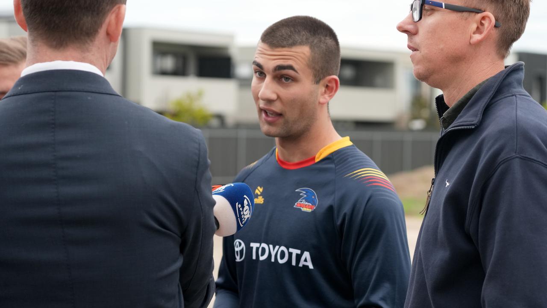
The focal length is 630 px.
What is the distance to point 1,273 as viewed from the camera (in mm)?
1869

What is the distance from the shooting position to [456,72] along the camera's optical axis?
2.45m

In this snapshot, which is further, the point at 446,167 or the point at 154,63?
the point at 154,63

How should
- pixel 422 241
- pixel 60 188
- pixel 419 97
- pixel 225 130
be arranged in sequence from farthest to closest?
pixel 419 97, pixel 225 130, pixel 422 241, pixel 60 188

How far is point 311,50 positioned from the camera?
370 cm

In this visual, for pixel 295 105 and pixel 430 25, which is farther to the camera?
pixel 295 105

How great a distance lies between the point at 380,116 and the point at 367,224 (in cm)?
3969

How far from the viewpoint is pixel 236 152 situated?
29219mm

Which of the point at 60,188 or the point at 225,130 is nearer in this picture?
the point at 60,188

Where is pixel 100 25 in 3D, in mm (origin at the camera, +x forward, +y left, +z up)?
(2012, 553, 412)

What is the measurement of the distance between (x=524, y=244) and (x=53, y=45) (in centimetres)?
158

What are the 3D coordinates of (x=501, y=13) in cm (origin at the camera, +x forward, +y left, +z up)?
(236, -86, 53)

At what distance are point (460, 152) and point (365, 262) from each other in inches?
37.0

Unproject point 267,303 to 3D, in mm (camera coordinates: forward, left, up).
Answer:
(3258, 32, -773)

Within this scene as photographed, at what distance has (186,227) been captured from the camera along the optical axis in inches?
81.2

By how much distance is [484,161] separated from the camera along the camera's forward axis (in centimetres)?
202

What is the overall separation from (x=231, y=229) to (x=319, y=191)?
0.98 meters

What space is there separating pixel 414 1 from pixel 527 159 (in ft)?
2.99

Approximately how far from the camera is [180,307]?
2109 millimetres

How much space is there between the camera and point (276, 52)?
366 centimetres

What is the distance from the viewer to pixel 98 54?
6.75 ft

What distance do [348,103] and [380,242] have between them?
37.7 meters

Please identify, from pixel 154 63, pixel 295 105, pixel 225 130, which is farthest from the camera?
pixel 154 63
